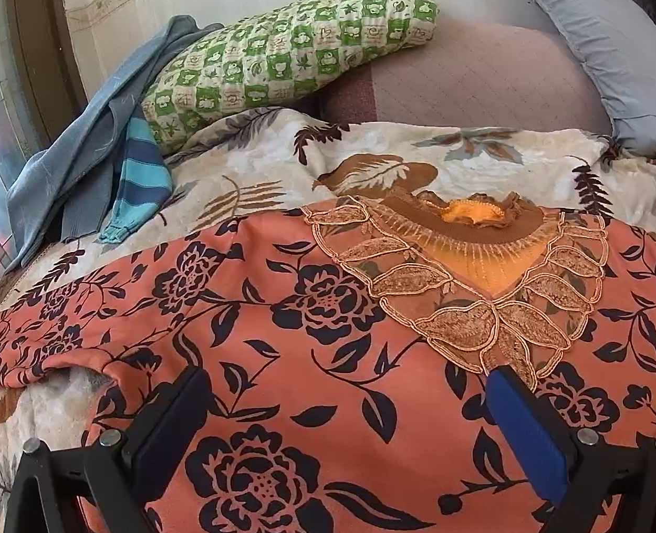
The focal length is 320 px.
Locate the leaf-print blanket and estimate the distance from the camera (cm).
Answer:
[254,161], 43.0 cm

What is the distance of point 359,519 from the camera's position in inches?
4.25

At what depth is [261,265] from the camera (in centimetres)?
24.9

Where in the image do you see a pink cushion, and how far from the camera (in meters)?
(464, 77), 0.440 meters

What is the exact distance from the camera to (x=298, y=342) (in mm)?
196

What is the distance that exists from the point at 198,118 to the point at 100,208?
0.208 m

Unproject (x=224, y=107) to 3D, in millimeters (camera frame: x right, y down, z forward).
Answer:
(-165, -248, 442)

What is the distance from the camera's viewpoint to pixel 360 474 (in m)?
0.128

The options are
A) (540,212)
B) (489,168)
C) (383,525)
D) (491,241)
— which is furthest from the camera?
(489,168)

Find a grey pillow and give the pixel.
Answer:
(611, 56)

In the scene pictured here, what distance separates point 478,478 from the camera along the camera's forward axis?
0.377 feet

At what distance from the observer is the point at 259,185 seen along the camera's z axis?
385 mm

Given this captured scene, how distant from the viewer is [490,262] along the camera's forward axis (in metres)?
0.220

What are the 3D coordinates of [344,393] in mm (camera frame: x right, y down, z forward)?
(9, 71, 170)

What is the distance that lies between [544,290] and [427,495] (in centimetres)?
16.4

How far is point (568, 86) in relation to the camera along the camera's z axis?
0.391 metres

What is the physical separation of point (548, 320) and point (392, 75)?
46.0cm

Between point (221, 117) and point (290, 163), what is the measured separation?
17.5 centimetres

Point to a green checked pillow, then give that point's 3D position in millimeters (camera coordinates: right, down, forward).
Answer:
[291,51], at (-59, -321, 402)

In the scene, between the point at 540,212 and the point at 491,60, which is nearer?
the point at 540,212

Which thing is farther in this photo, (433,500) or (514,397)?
(433,500)
